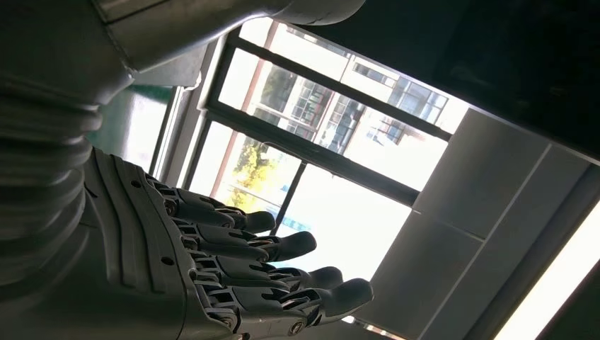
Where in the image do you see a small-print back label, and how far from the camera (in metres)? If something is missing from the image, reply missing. missing
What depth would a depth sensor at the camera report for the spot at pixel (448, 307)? 2.79 meters
